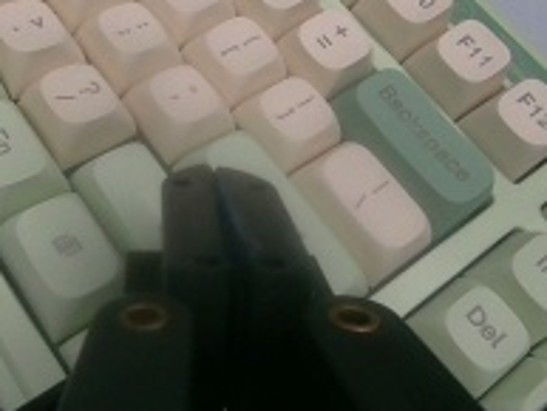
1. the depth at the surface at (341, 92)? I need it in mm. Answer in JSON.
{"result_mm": 139}
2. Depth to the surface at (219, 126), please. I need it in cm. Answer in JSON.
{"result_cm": 12.3}
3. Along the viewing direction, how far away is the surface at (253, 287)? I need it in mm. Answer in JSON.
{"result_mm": 76}
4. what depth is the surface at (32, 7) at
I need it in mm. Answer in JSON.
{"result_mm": 120}
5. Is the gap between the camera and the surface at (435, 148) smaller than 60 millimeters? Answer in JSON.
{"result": false}
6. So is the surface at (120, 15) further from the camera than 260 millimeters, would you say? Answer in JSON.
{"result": false}
